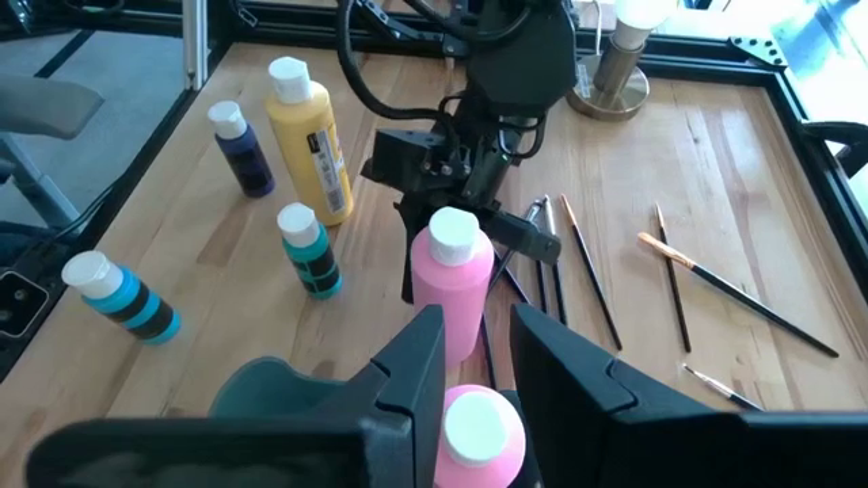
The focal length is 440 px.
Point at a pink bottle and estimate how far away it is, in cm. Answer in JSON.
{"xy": [453, 250], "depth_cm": 24.0}
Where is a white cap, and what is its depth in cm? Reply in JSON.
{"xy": [91, 273], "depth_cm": 29.1}
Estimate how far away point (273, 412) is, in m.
0.314
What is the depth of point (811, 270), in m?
0.416
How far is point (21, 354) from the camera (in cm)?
35.9
